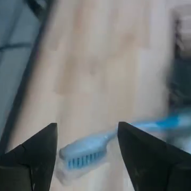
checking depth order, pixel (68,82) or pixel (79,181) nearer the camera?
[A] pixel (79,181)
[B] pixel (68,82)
[A] pixel (79,181)
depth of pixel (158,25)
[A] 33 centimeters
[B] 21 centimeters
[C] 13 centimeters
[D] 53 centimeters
[A] 33 centimeters
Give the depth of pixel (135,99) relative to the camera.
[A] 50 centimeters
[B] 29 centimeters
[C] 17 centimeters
[B] 29 centimeters
